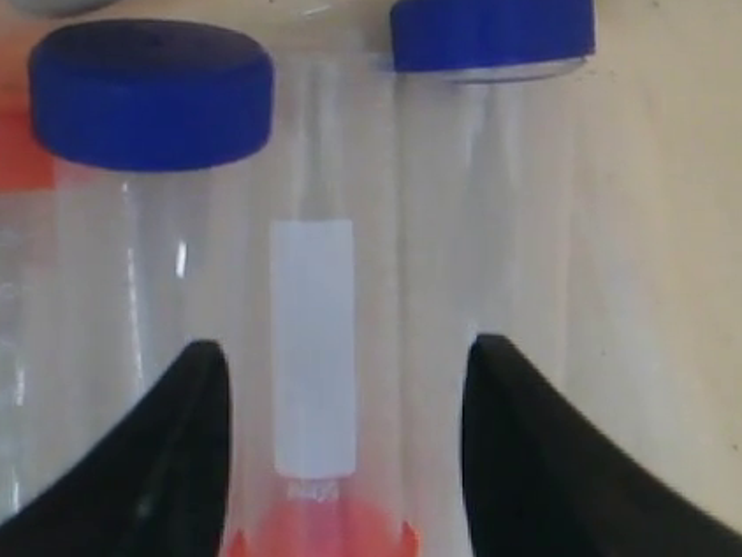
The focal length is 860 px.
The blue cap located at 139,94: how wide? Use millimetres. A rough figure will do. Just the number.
32

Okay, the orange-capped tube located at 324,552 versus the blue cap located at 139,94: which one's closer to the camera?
blue cap

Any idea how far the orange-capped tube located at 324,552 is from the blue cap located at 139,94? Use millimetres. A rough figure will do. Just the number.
92

